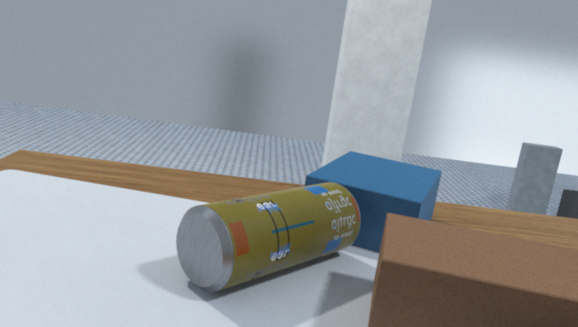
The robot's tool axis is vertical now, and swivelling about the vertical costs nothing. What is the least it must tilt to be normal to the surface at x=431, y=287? around 90 deg
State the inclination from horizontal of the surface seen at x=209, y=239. around 90 deg
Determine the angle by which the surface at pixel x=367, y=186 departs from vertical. around 89 deg
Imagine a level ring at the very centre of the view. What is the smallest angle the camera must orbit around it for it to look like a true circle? around 76 deg
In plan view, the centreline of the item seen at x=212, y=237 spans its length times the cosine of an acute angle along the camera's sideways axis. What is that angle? around 47 deg
